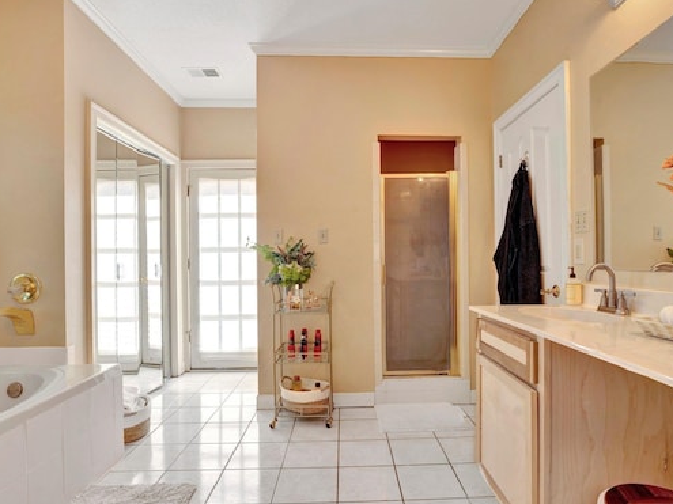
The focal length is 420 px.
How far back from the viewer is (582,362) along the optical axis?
1306 mm

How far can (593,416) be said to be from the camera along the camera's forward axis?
1296 mm

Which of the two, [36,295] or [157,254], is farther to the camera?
[157,254]

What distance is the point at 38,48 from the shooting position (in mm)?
2435

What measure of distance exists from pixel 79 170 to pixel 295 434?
2046mm

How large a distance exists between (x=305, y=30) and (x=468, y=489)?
2.90 meters

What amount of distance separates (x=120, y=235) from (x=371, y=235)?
1.79 meters

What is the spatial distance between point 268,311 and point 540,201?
1950mm

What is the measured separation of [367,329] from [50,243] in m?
2.00

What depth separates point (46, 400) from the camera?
1.73 metres

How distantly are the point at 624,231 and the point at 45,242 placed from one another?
2.87 m

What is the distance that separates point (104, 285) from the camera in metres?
2.83

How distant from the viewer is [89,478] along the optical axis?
1933 millimetres

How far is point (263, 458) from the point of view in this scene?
228 cm

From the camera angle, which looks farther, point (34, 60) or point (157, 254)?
point (157, 254)

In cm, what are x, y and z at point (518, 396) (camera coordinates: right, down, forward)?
(67, 53, 147)

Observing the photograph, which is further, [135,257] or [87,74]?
[135,257]

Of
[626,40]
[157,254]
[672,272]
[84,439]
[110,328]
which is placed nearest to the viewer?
[672,272]

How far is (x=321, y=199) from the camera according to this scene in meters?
3.06

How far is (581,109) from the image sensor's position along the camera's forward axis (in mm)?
1922

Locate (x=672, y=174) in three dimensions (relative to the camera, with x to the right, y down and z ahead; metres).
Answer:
(1.07, -0.25, 1.26)

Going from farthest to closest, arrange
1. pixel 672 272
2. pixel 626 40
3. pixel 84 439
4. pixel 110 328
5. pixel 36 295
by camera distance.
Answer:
pixel 110 328
pixel 36 295
pixel 84 439
pixel 626 40
pixel 672 272

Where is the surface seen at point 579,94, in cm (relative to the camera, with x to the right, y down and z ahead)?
(117, -76, 194)
